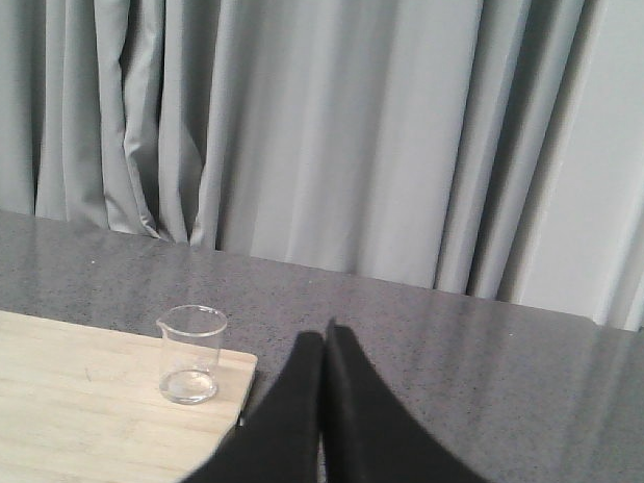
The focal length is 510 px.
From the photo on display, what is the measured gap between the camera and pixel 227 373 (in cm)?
44.5

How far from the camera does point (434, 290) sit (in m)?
0.782

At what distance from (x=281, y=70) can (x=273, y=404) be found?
0.728 metres

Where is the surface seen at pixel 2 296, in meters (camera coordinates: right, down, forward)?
(-0.338, 0.057, 0.551)

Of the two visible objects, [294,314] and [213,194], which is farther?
[213,194]

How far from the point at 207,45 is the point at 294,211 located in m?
0.270

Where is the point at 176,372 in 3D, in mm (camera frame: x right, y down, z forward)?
(-114, 102, 405)

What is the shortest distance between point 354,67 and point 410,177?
0.581ft

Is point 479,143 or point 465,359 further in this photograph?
point 479,143

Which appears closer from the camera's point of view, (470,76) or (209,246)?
(470,76)

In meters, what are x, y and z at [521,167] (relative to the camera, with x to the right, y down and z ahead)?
(0.288, -0.107, 0.732)

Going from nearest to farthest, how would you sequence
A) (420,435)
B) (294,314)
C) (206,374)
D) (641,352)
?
(420,435) < (206,374) < (294,314) < (641,352)

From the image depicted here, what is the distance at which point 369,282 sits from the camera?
2.516 feet

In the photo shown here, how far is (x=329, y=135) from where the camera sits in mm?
735

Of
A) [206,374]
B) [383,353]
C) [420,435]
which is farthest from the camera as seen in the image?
[383,353]

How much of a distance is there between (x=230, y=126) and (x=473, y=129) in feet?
1.162

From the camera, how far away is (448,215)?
0.762 meters

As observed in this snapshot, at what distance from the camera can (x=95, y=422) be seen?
36.2 cm

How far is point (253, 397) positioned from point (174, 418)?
0.288 feet

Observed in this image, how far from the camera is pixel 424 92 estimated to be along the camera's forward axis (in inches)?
28.00

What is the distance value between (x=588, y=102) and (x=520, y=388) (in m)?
0.406

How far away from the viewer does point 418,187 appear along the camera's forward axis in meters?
0.747

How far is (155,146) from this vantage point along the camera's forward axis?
757 millimetres
